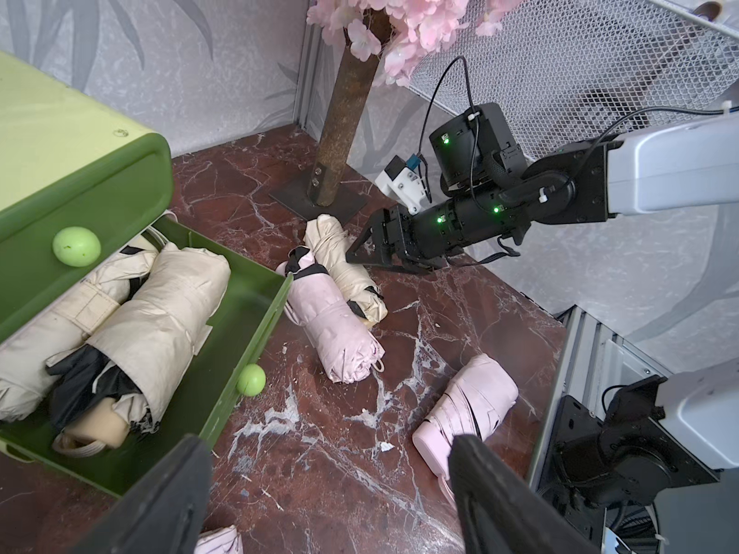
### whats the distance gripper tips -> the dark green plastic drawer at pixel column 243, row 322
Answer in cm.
~23.3 centimeters

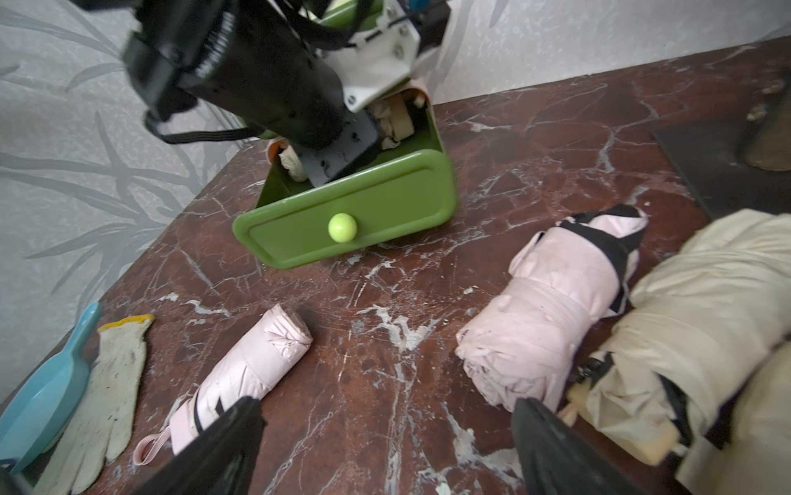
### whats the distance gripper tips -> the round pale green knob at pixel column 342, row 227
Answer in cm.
~15.7 centimeters

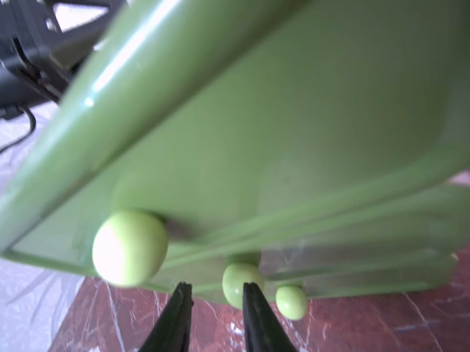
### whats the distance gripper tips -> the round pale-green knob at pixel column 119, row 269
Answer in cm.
~5.3 centimeters

